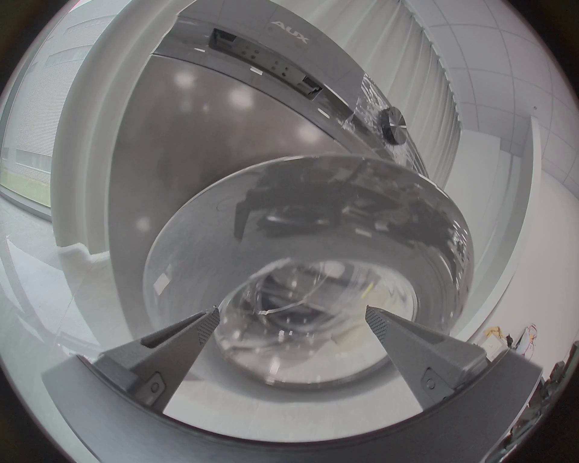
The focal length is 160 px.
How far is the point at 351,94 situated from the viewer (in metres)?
0.139

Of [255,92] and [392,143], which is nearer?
[255,92]

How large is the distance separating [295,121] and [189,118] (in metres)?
0.102

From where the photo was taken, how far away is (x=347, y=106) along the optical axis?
0.466 ft

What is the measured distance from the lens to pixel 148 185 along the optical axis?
0.115 m

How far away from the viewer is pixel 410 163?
23.7 cm

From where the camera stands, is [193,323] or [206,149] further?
[206,149]

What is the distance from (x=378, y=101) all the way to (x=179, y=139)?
9.69 inches

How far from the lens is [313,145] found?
6.30 inches

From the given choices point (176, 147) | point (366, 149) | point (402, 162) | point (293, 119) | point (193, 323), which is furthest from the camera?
point (402, 162)

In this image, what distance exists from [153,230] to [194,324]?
4.96 inches

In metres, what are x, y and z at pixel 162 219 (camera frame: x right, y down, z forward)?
(-0.131, -0.011, 0.135)

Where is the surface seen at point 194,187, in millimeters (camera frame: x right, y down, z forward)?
(-92, -42, 136)

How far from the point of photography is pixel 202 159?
0.127 m

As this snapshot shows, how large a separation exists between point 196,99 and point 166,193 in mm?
92

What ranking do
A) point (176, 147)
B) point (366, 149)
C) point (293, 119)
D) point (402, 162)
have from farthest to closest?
1. point (402, 162)
2. point (366, 149)
3. point (293, 119)
4. point (176, 147)

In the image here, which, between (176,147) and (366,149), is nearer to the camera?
(176,147)

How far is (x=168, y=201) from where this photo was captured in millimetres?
131

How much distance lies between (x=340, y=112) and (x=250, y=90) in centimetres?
10.0

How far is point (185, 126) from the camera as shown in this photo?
10.7cm

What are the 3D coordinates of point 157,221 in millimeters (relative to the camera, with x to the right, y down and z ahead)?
(-137, -10, 133)

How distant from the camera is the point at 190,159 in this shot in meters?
0.122

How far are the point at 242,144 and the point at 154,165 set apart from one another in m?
0.086
